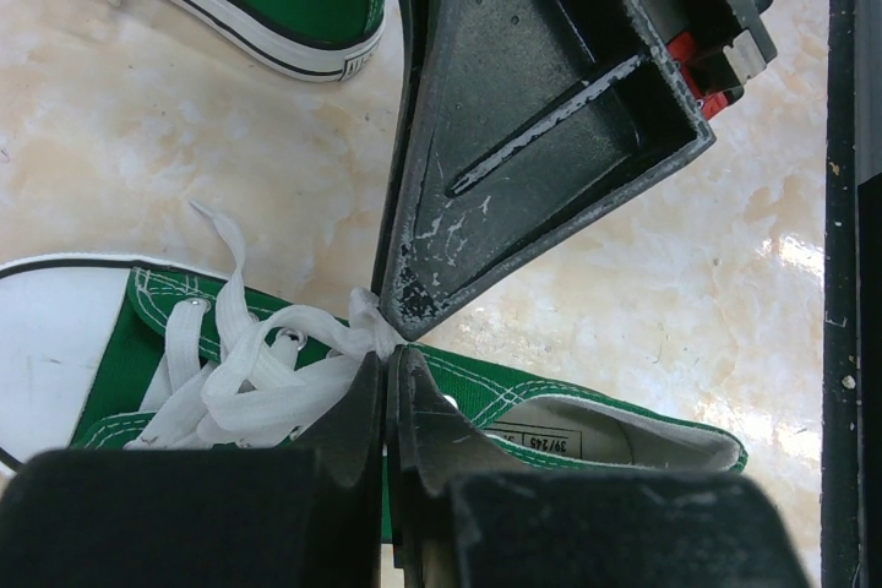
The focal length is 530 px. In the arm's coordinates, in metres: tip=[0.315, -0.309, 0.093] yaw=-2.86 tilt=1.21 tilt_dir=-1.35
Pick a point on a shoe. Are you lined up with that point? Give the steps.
Shoe: at (312, 37)
Where the gripper would land if it went straight down: (395, 363)
Error right in the image ≈ -0.031 m
Error up in the image ≈ 0.153 m
Image right, in the arm's axes = (cos(yaw), sin(yaw)) = (cos(-2.86), sin(-2.86)) = (-0.961, -0.278)
Image up, in the arm's axes = (-sin(yaw), cos(yaw)) = (0.278, -0.961)
Move = error right * image right + error up * image up = -0.031 * (-0.961, -0.278) + 0.153 * (0.278, -0.961) = (0.072, -0.138) m
Goal = tip + move = (0.315, -0.309) + (0.072, -0.138) = (0.387, -0.447) m
Distance to move = sqrt(0.072^2 + (-0.138)^2) = 0.156 m
Lined up (within 0.02 m)? 0.156 >= 0.02, so no
